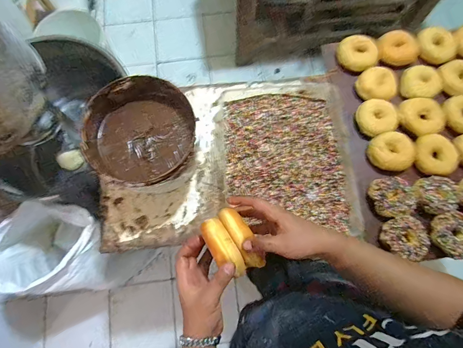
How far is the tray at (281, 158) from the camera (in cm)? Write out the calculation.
Edge pixels: (324, 82), (324, 226)
Real size ≈ 33.7 cm
Size in the image = 226 − 82 = 144 px
Focal length ≈ 280 px
Depth = focal length × real size ÷ size in the image = 280 × 33.7 ÷ 144 = 65.5 cm
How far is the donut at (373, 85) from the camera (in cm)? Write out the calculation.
Edge pixels: (354, 83), (397, 83)
Real size ≈ 10.7 cm
Size in the image = 397 − 354 = 43 px
Depth = focal length × real size ÷ size in the image = 280 × 10.7 ÷ 43 = 69.7 cm
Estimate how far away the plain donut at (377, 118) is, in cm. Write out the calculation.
Edge pixels: (354, 118), (398, 118)
Real size ≈ 10.5 cm
Size in the image = 398 − 354 = 44 px
Depth = focal length × real size ÷ size in the image = 280 × 10.5 ÷ 44 = 66.8 cm
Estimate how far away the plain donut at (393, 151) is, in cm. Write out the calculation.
Edge pixels: (365, 151), (415, 151)
Real size ≈ 11.6 cm
Size in the image = 415 − 365 = 50 px
Depth = focal length × real size ÷ size in the image = 280 × 11.6 ÷ 50 = 65.0 cm
